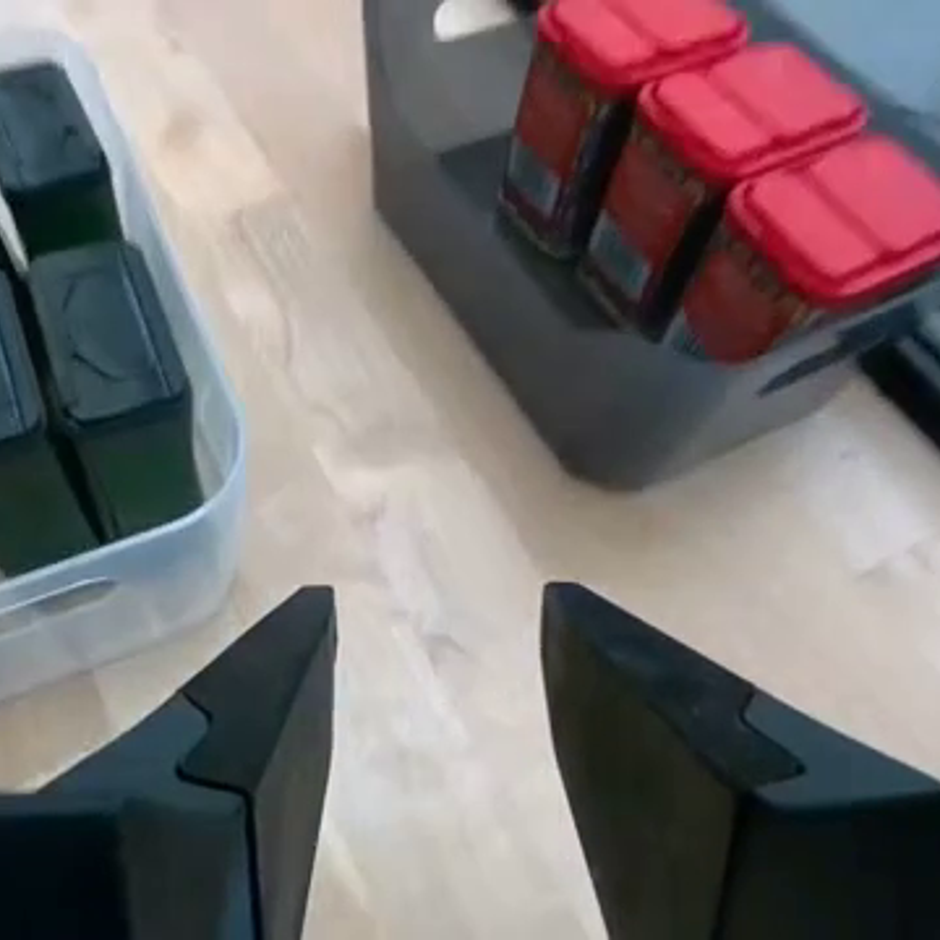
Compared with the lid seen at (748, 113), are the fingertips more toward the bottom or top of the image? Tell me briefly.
The fingertips are nearer the bottom of the image than the lid seen at (748, 113).
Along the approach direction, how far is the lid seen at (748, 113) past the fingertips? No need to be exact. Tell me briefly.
192 mm in the pointing direction.
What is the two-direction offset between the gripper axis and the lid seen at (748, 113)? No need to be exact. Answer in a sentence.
Correction is 114 mm right and 69 mm up.
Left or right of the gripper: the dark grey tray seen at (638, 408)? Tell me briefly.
Confirmed: right.
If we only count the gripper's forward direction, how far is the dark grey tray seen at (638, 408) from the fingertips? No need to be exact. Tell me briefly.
About 138 mm.
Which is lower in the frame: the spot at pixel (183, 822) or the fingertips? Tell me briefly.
The spot at pixel (183, 822) is lower in the frame.
